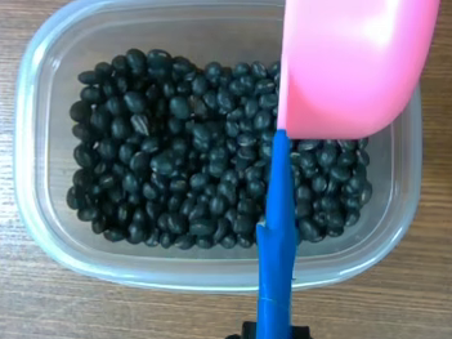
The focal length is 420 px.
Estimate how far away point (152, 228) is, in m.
0.19
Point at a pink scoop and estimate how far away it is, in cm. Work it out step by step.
Location: (361, 14)
Edge pixels: (282, 49), (425, 58)
Size in pixels = sqrt((425 - 282)^2 + (58 - 49)^2) = 143 px
Physical size: about 3.8 cm
Distance from the camera = focal length * physical size / size in pixels = 420 * 3.8 / 143 = 11.2 cm
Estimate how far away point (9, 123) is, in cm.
23.9
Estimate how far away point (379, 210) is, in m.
0.18
